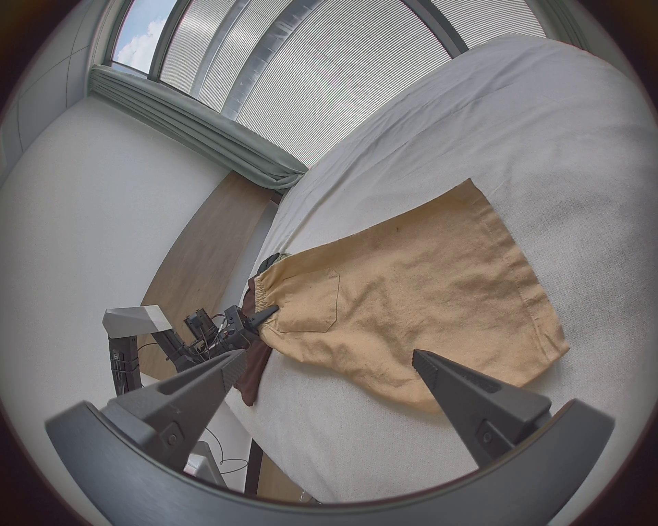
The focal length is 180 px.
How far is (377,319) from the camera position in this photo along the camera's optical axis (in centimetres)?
23.3

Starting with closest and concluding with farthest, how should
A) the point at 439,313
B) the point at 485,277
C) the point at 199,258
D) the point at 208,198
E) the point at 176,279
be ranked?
the point at 485,277, the point at 439,313, the point at 176,279, the point at 199,258, the point at 208,198

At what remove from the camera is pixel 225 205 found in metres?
1.097

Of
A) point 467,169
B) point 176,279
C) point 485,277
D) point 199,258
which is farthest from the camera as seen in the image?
point 199,258

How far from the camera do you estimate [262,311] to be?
37.5 cm

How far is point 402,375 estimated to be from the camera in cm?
16.9

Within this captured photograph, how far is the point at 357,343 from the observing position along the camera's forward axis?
23.3cm

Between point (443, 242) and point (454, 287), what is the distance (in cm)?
6.4

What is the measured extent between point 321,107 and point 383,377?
1.363 m

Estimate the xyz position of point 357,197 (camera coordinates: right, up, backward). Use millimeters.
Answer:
(78, 177, -459)

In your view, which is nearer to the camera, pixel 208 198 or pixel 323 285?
pixel 323 285

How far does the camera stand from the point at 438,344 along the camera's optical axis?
16.2 cm

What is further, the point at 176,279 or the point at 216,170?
the point at 216,170

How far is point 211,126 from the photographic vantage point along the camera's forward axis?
902 millimetres

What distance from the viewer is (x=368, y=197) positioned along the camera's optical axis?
1.374 ft

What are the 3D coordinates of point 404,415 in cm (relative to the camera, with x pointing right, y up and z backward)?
(8.6, -17.3, -15.3)

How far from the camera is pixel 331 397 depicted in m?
0.237

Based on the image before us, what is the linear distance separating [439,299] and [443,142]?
13.44 inches

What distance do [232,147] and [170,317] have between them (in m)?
1.163

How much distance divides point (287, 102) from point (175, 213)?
1017 mm

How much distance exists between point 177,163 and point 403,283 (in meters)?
1.619

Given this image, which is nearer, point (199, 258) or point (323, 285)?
point (323, 285)

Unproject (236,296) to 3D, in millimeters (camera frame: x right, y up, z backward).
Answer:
(-543, -196, -965)
